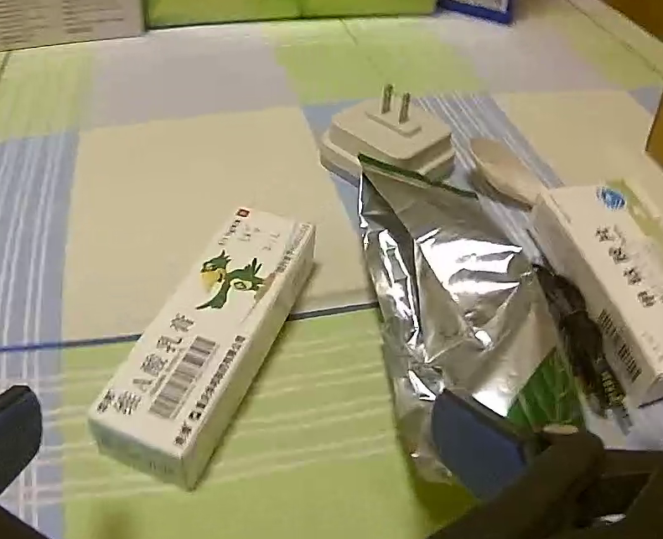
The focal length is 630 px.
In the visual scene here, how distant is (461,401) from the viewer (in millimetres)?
131

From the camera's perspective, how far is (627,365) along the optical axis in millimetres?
255

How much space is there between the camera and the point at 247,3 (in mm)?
494

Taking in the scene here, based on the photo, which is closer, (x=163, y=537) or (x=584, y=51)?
(x=163, y=537)

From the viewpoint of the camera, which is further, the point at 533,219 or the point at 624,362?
the point at 533,219

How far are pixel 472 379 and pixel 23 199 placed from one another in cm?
25.3

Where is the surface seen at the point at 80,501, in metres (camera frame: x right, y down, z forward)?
(-0.087, 0.085, 0.201)

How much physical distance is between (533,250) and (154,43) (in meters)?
0.335

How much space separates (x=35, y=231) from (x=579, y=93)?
1.368 ft

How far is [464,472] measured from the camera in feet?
0.407

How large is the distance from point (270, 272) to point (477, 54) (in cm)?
34.0

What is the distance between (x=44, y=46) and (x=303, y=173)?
0.272 meters

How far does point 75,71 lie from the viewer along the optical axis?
1.392 feet

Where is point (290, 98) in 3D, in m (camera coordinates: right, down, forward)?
(-0.027, -0.117, 0.416)

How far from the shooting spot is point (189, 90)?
414 millimetres

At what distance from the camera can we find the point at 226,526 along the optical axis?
0.668 ft

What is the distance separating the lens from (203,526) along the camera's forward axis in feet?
0.664

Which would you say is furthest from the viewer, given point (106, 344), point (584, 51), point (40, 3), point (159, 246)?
point (584, 51)

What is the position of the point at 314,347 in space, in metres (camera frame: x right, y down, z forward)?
(-0.007, 0.033, 0.267)

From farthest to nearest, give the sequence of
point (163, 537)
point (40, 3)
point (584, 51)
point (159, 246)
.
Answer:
point (584, 51) > point (40, 3) > point (159, 246) > point (163, 537)

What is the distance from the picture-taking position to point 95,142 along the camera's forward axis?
1.178 ft

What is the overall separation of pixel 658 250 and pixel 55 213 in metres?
0.317

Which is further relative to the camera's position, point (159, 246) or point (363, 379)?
point (159, 246)
